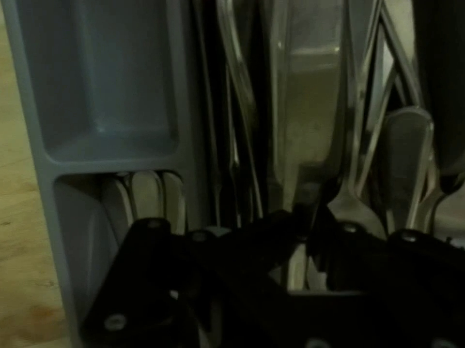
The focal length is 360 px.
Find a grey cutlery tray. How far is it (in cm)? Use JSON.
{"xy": [107, 64], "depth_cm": 18.5}
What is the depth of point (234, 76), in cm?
14.5
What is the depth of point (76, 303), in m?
0.174
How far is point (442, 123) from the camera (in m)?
0.170
